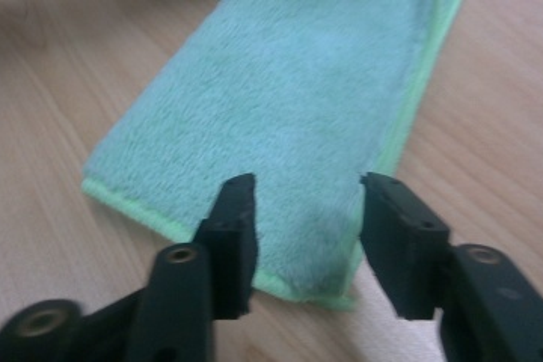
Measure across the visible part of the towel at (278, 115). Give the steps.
Physical size ~ 12.8 cm
Edge pixels: (159, 73), (398, 159)
Size in the image = sqrt((398 - 159)**2 + (159 - 73)**2) = 254 px
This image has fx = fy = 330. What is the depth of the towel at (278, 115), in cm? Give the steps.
Distance from the camera = focal length * physical size / size in the image = 330 * 12.8 / 254 = 16.6 cm
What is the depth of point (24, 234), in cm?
14.4
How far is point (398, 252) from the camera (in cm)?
7.7
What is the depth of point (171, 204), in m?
0.139
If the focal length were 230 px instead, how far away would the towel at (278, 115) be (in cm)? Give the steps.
Distance from the camera = focal length * physical size / size in the image = 230 * 12.8 / 254 = 11.6 cm
